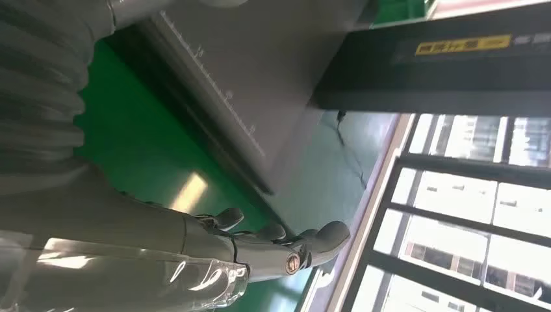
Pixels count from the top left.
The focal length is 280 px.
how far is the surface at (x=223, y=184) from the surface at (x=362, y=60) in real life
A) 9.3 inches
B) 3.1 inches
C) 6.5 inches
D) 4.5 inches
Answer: A
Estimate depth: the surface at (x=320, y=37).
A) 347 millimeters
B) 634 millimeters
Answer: A
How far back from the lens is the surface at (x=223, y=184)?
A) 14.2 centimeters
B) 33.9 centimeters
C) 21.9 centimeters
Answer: B
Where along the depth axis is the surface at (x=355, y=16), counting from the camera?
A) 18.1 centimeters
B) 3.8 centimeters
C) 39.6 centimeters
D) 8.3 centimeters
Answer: C
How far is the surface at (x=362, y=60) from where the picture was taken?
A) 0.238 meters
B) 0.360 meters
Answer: B
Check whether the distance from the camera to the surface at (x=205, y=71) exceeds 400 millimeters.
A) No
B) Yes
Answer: A
